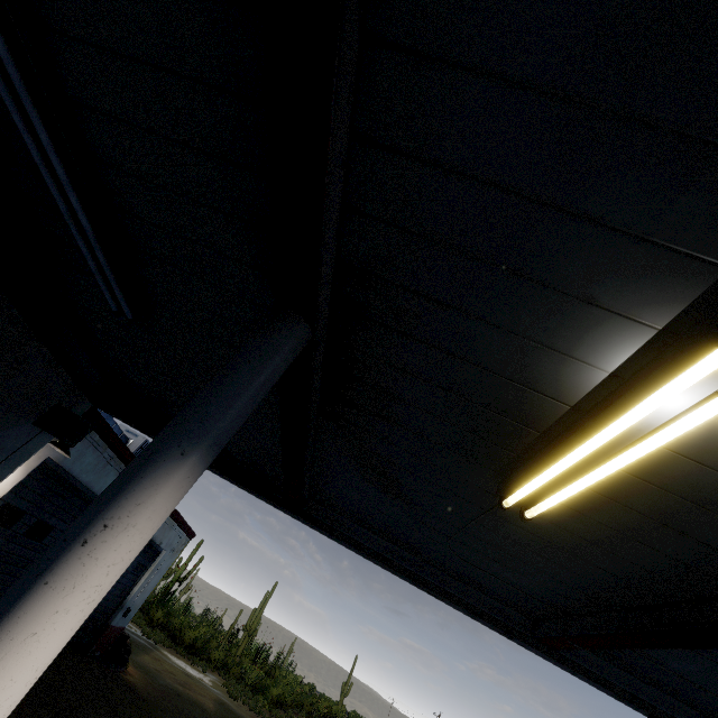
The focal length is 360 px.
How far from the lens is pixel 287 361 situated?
213cm

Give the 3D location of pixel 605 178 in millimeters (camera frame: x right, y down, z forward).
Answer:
(900, -658, 1312)

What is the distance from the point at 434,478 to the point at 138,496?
252cm

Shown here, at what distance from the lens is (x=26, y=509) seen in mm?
6914

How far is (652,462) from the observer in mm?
2107

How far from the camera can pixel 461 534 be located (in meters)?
3.90

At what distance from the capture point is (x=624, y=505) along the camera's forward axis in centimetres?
246

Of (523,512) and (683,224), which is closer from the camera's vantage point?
(683,224)

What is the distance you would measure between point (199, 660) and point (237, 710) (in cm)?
1265

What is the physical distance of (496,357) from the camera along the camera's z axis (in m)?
2.08

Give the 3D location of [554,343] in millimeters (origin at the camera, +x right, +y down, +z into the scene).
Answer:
(1012, -78, 1855)

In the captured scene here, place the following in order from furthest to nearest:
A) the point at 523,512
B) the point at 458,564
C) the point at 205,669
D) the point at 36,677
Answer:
the point at 205,669, the point at 458,564, the point at 523,512, the point at 36,677

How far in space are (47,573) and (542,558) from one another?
12.5ft

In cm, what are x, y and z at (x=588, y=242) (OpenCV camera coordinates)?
(94, -48, 148)

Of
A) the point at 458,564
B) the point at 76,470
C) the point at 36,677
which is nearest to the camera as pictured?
the point at 36,677

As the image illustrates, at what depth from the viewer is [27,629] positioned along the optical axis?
1.17m

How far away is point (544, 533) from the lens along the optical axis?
3152 millimetres

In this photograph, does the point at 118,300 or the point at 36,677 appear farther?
the point at 118,300

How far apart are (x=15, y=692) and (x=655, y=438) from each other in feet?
8.81

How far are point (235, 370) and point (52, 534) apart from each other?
9212 mm

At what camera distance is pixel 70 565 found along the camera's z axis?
4.20ft

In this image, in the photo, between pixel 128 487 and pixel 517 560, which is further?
pixel 517 560

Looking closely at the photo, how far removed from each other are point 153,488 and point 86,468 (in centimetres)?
812
